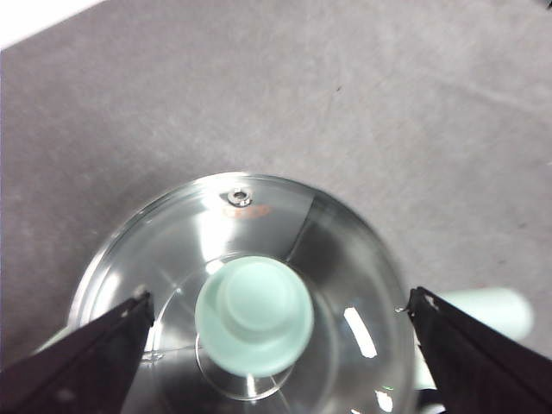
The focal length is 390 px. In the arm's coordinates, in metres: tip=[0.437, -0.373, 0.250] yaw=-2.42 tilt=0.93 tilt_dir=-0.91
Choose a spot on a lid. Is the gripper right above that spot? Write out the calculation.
Lid: pixel (227, 230)
Going straight down, the gripper lands at: (280, 326)
Gap right in the picture: about -0.028 m
Gap up in the picture: about 0.071 m
Picture right, in the arm's axes = (cos(yaw), sin(yaw)) = (cos(-2.42), sin(-2.42)) = (-0.751, -0.661)
Picture up, in the arm's axes = (-sin(yaw), cos(yaw)) = (0.661, -0.751)
Move = gap right * picture right + gap up * picture up = -0.028 * (-0.751, -0.661) + 0.071 * (0.661, -0.751) = (0.068, -0.035) m
Goal = tip + move = (0.437, -0.373) + (0.068, -0.035) = (0.505, -0.408) m
Distance to move = sqrt(0.068^2 + (-0.035)^2) = 0.076 m
Lined up (within 0.02 m)? 0.076 >= 0.02, so no
